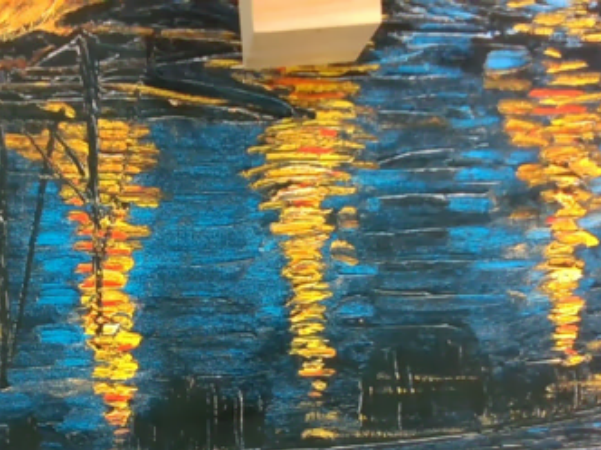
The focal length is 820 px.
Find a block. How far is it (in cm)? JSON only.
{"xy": [299, 33], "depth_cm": 39.4}
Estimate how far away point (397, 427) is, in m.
0.45
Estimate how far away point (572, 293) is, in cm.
44.9
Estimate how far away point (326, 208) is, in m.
0.45
